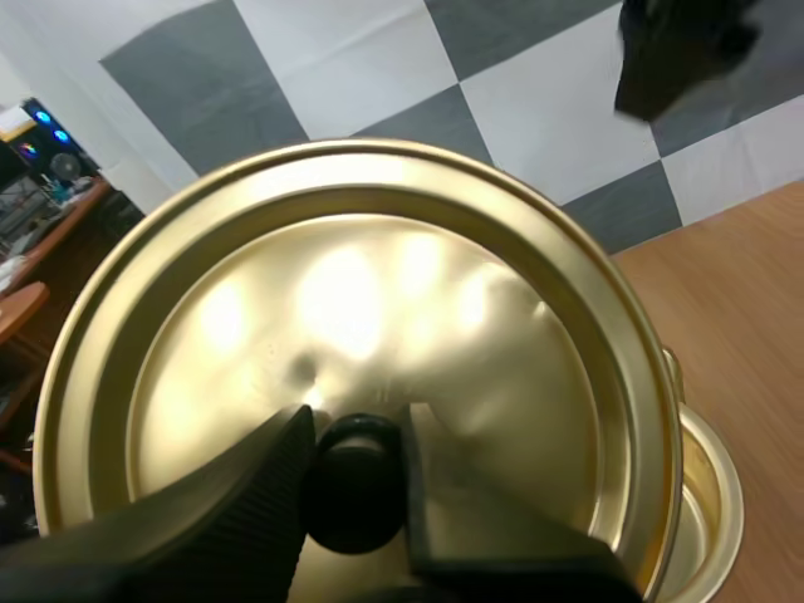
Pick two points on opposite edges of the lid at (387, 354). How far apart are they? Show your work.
Actual span ≈ 17.2 cm
Edges: (68, 320), (670, 385)
Apparent span = √((670 − 68)² + (385 − 320)²) = 605 px
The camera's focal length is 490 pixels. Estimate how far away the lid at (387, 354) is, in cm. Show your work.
Depth = focal length × actual span / apparent span = 490 × 17.2 / 605 = 13.9 cm
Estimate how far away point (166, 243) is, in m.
0.142
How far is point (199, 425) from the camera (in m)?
0.143
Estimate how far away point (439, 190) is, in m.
0.143
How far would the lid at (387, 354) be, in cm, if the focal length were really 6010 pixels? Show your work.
Depth = focal length × actual span / apparent span = 6010 × 17.2 / 605 = 170.9 cm
